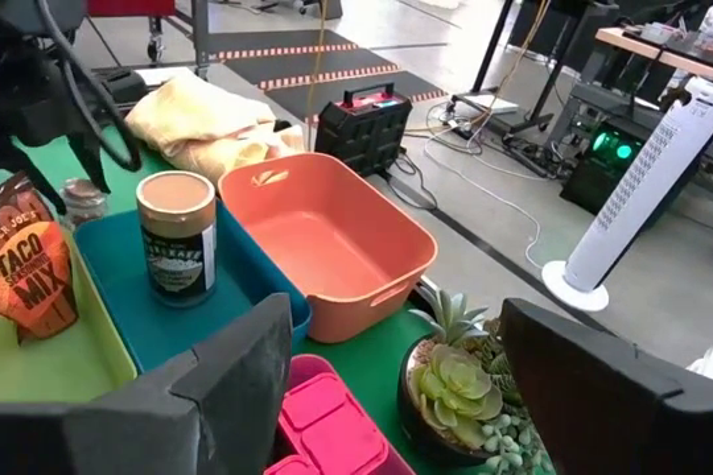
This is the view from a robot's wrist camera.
In this image, the taco mix packet located at column 19, row 269 sits on the gripper's left.
Measured from the fingertips, the tan-lidded jar located at column 177, row 235 is 268 millimetres away.
The remaining forward travel before the fingers are even with the taco mix packet located at column 19, row 269 is 185 millimetres.
